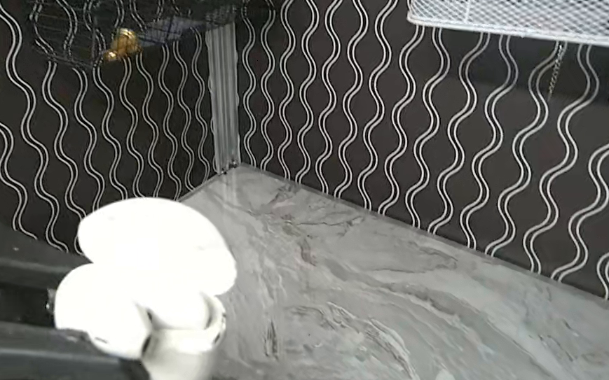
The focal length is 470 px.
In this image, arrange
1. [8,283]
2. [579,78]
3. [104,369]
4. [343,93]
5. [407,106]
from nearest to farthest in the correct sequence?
[104,369]
[8,283]
[579,78]
[407,106]
[343,93]

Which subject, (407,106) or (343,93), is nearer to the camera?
(407,106)

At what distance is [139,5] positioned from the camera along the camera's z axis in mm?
675

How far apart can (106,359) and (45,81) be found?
1.892 feet

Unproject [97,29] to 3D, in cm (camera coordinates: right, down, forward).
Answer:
(-29.7, -21.5, 61.9)

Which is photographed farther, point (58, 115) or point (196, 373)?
point (58, 115)

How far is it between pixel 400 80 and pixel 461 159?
0.136 meters

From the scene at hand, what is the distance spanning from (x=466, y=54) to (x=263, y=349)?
17.34 inches

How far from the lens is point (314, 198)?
2.660 ft

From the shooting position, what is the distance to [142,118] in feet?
2.441

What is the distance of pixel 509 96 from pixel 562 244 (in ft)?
0.639

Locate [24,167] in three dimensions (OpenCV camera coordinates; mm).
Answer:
(-384, -28, 587)

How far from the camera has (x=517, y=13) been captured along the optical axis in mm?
473

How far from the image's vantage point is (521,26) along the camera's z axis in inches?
18.77

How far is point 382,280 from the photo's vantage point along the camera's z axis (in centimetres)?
65.2

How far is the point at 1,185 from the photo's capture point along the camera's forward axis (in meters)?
0.565

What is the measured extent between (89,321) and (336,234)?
0.620 m

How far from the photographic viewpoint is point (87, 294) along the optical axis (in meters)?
0.121

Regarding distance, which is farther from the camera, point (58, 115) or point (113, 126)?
point (113, 126)

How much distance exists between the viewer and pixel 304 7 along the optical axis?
75.3 cm

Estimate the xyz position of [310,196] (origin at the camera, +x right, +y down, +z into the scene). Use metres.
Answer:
(0.001, 0.009, 0.816)

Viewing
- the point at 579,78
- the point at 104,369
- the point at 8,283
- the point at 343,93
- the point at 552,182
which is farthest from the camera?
the point at 343,93

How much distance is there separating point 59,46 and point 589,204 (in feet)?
2.308
